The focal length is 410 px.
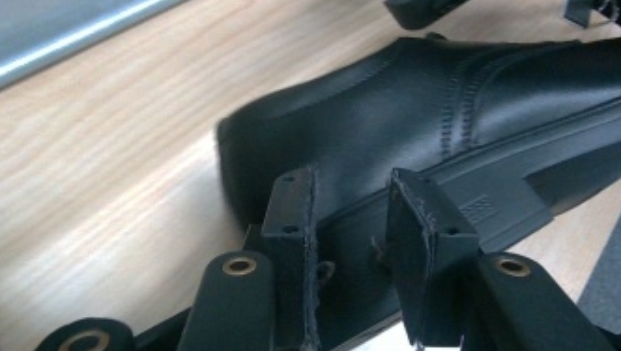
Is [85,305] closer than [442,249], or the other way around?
[442,249]

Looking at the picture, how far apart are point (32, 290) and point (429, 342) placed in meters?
0.159

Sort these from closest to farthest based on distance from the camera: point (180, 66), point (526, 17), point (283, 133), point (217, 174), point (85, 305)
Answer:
point (283, 133), point (85, 305), point (217, 174), point (180, 66), point (526, 17)

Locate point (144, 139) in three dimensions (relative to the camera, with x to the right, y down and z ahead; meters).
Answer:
(-0.083, -0.018, 0.205)

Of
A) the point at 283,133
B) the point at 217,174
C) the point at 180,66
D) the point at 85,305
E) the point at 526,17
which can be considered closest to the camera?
the point at 283,133

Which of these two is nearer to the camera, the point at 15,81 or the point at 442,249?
the point at 442,249

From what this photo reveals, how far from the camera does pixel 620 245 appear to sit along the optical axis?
1.004m

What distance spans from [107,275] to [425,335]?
0.462ft

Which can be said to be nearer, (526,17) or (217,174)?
(217,174)

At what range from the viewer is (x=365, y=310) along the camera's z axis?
0.110 m

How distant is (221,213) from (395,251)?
0.113 metres

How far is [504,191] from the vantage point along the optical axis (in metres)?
0.130

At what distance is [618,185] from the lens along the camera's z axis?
0.244 metres

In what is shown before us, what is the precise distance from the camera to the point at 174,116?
0.214 metres

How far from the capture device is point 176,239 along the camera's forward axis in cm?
18.2

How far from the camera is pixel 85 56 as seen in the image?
8.82 inches

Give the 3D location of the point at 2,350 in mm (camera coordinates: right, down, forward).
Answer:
(-115, 66, 150)

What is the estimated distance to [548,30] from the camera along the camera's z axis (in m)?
0.312

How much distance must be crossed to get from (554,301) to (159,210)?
16.6 centimetres

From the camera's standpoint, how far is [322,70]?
25.0 centimetres

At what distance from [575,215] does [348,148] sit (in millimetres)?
176

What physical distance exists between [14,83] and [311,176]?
0.621ft

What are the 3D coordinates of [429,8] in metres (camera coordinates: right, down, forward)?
(0.056, -0.078, 0.191)
